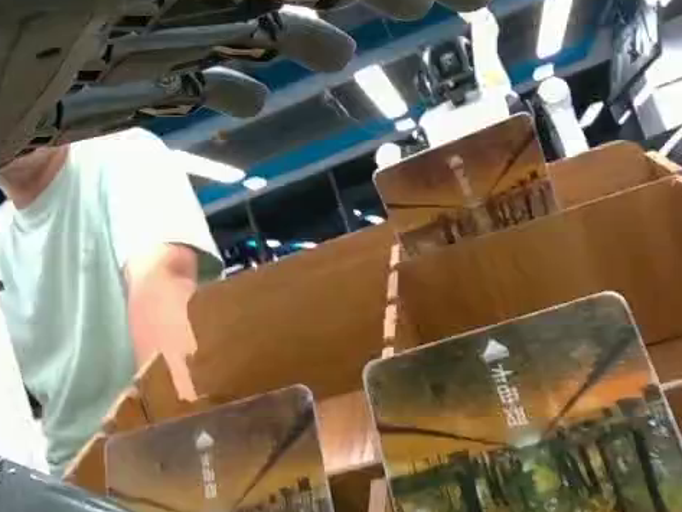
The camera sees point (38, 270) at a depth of 39 in.
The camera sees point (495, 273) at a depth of 8 in.
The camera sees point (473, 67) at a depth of 94 in.
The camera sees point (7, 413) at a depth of 26 in.
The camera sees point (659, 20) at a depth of 205 in.
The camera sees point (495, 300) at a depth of 8 in.
